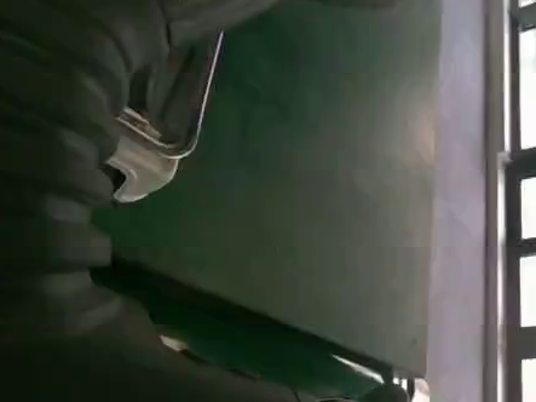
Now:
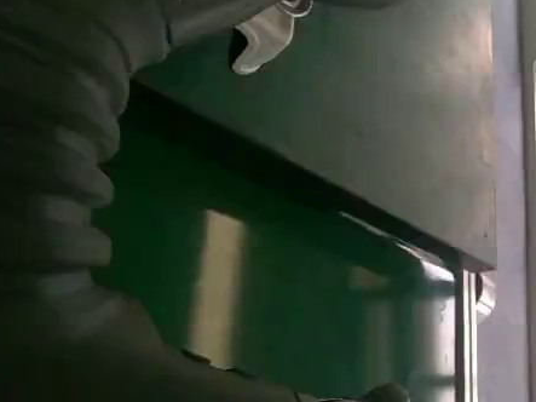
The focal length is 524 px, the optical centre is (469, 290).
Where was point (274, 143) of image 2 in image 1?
[173, 272]
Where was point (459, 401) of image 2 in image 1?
out of view
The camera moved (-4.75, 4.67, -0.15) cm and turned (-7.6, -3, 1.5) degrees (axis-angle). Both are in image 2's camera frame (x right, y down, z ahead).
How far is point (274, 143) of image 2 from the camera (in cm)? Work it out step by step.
Same point in image 1: (173, 272)
Lens distortion: small
Without the rotation = (173, 272) rotated by (7.6, 3, -1.5) degrees = (204, 210)
Parallax in x = 204 − 274 = -70 px
Pixels from centre = 204 − 469 = -265 px
Depth = (focal length × move right − pixels from centre × move ahead) / parallax = (524 × (-4.75) − (-265) × (-0.15)) / (-70) = (-2489 − 39.75) / (-70) = -2528.75 / (-70) = 36.1 cm
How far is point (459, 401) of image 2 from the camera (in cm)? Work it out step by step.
Same point in image 1: out of view, so can't triangulate
Estimated depth ≈ 61.6 cm
